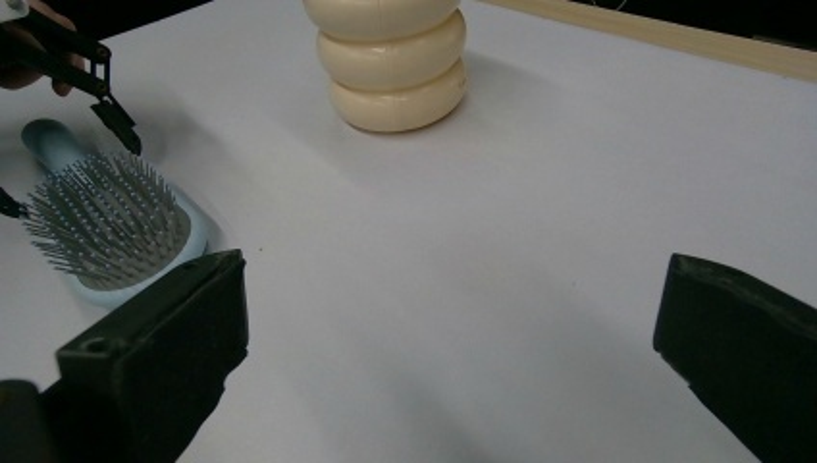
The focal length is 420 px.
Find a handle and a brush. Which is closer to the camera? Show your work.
Handle: pixel (49, 139), depth ≈ 29.5 cm
Brush: pixel (114, 226), depth ≈ 21.8 cm
Comparison: 21.8 < 29.5
Closer to the camera: brush
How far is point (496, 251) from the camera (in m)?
0.216
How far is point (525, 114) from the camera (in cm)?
29.5
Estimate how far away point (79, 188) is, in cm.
22.9
